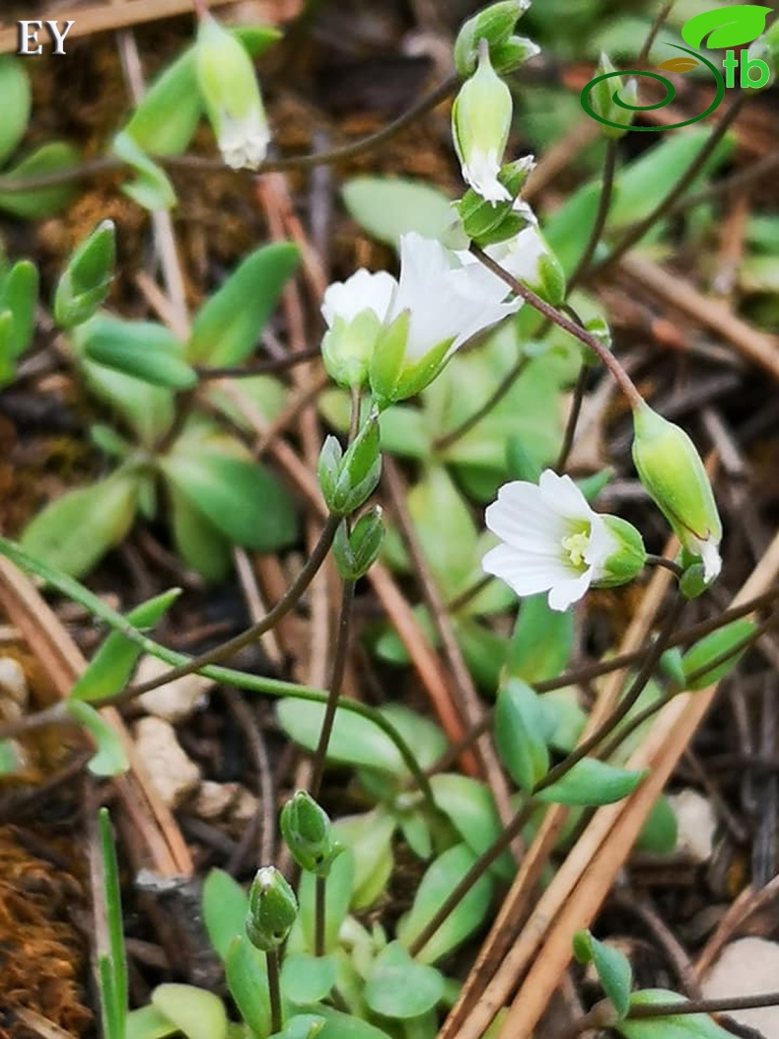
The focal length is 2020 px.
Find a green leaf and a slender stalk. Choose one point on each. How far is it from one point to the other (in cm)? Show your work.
Green leaf: at (353, 734), depth ≈ 17.8 cm
Slender stalk: at (333, 687), depth ≈ 15.4 cm
Difference across the image ≈ 0.6 cm
Depth difference = 17.8 - 15.4 = 2.4 cm
Straight-line distance = √(difference across the image² + depth difference²) = √(0.6² + 2.4²) = 2.5 cm
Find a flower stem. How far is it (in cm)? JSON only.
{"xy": [261, 624], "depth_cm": 15.7}
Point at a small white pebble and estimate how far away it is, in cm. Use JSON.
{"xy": [166, 761], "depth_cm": 17.9}
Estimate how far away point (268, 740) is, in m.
0.186
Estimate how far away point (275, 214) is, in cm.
21.5
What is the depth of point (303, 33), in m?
0.225
